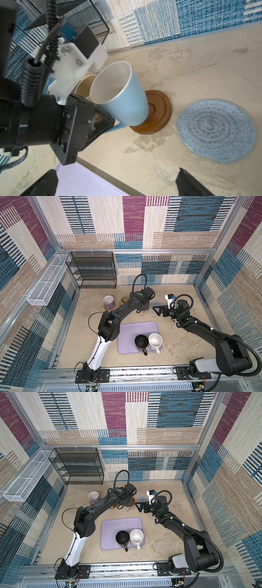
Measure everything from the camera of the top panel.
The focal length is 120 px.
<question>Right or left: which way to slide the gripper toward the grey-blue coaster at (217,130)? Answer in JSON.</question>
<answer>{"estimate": "right"}</answer>
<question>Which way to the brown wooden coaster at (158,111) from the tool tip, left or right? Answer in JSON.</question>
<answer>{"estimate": "right"}</answer>
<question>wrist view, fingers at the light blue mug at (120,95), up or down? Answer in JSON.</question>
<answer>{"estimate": "up"}</answer>
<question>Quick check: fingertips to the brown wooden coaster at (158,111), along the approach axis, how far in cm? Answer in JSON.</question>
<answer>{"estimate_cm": 18.2}</answer>
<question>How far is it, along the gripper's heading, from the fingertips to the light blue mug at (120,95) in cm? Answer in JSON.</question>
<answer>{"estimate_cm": 10.9}</answer>
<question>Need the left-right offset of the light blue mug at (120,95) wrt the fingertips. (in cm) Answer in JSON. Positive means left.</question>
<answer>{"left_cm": -0.7}</answer>
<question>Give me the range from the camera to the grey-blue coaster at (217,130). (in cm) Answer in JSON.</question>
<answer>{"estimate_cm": 20.5}</answer>
